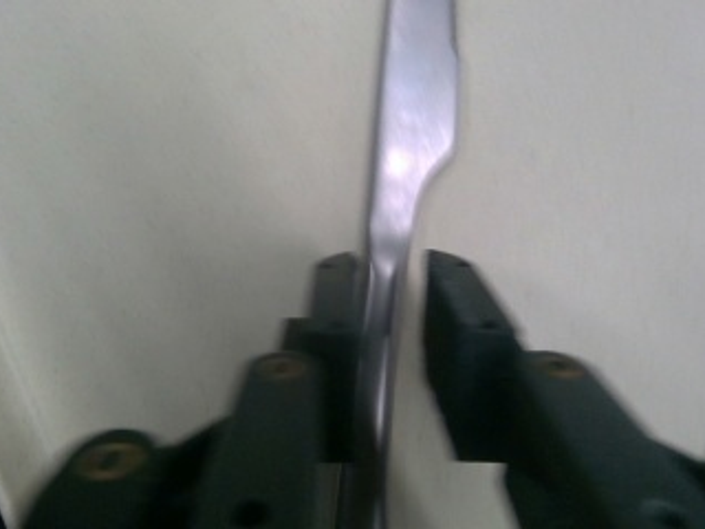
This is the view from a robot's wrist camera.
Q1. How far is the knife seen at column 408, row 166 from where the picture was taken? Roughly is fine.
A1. 13 cm

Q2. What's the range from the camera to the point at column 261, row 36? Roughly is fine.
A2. 13 cm

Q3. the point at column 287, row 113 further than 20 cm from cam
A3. No

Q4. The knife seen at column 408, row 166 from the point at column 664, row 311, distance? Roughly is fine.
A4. 8 cm

